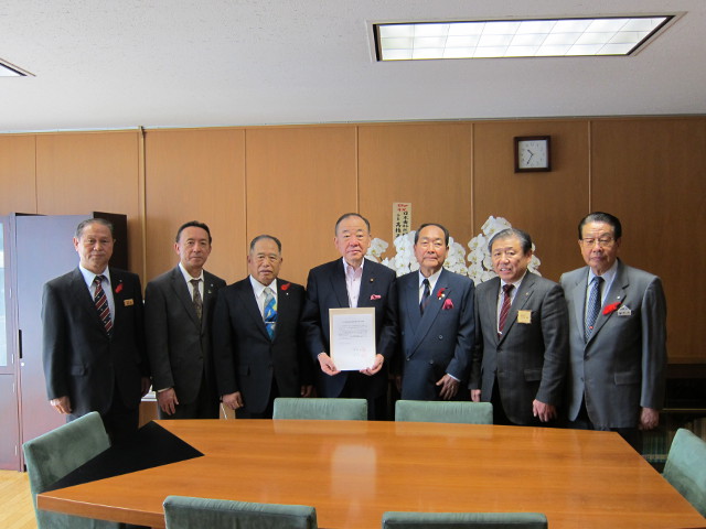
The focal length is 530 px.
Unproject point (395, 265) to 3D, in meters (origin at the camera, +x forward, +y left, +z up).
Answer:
(4.24, -0.34, 0.00)

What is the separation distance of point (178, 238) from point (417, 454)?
81.4 inches

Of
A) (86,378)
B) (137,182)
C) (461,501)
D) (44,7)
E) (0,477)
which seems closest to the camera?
(461,501)

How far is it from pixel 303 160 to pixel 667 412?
12.3ft

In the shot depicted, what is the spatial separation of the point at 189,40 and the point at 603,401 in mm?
3025

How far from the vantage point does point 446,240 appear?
3273mm

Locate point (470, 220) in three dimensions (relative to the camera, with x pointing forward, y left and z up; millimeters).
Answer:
(4848, -1080, 401)

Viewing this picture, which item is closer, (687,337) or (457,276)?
(457,276)

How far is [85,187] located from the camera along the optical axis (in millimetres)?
5125

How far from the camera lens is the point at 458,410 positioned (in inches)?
103

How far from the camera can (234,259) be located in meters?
5.04

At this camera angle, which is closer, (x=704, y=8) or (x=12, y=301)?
(x=704, y=8)

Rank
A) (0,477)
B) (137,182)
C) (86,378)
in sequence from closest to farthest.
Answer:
(86,378), (0,477), (137,182)

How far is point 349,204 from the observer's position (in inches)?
195

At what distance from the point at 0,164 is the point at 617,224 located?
546cm

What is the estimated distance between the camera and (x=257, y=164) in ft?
16.5

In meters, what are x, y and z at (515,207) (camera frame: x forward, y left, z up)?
(4.81, -1.48, 0.52)

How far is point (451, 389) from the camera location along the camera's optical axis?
3.15m

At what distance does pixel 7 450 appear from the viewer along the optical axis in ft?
14.5

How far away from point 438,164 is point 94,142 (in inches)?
130

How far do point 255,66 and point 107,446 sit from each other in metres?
2.36

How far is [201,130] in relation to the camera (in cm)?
504
